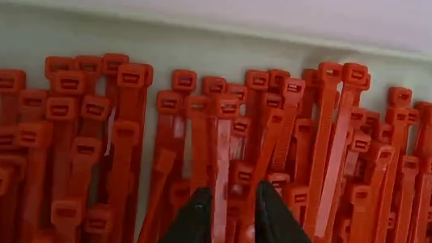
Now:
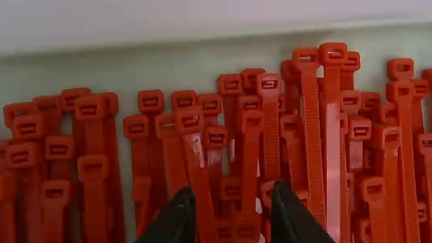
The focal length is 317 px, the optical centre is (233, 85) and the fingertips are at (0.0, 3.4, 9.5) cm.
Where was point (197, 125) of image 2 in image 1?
[233, 113]
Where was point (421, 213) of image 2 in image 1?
[390, 221]
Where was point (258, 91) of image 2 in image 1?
[283, 92]
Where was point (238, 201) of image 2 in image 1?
[247, 186]
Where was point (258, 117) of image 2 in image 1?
[281, 116]
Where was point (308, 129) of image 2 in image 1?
[320, 134]
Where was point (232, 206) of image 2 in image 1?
[242, 189]
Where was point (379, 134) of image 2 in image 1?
[374, 149]
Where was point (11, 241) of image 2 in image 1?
[39, 187]
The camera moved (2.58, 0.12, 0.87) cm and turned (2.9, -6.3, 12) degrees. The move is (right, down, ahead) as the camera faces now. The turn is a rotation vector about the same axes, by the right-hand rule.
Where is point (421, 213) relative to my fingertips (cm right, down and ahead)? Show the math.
Same point in image 1: (390, 221)
Lens distortion: small
With the camera's turn undone = (390, 221) rotated by (-2.9, 6.3, -12) degrees = (470, 208)
Parallax in x = 470 - 421 = 49 px
Pixels from centre = 470 - 233 = 237 px
Depth = (focal length * move right - pixels from centre * move ahead) / parallax = (317 * 2.58 - 237 * 0.87) / 49 = (817.86 - 206.19) / 49 = 611.67 / 49 = 12.5 cm
Right of the camera = (x - centre x) * depth / focal length = (421 - 233) * 12.5 / 317 = 7.4 cm
Down from the camera = (y - centre y) * depth / focal length = (213 - 85) * 12.5 / 317 = 5.0 cm
Offset = (right, down, depth) - fingertips = (7.4, 5.0, 12.5) - (0.0, 3.4, 9.5) = (7.4, 1.6, 3.0) cm
Between the fingers? no
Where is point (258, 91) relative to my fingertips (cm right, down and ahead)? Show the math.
Same point in image 1: (283, 92)
Lens distortion: small
With the camera's turn undone = (283, 92) rotated by (-2.9, 6.3, -12) degrees = (321, 94)
Parallax in x = 321 - 258 = 63 px
Pixels from centre = 321 - 233 = 88 px
Depth = (focal length * move right - pixels from centre * move ahead) / parallax = (317 * 2.58 - 88 * 0.87) / 63 = (817.86 - 76.56) / 63 = 741.3 / 63 = 11.8 cm
Right of the camera = (x - centre x) * depth / focal length = (258 - 233) * 11.8 / 317 = 0.9 cm
Down from the camera = (y - centre y) * depth / focal length = (91 - 85) * 11.8 / 317 = 0.2 cm
Offset = (right, down, depth) - fingertips = (0.9, 0.2, 11.8) - (0.0, 3.4, 9.5) = (0.9, -3.2, 2.3) cm
Between the fingers? no
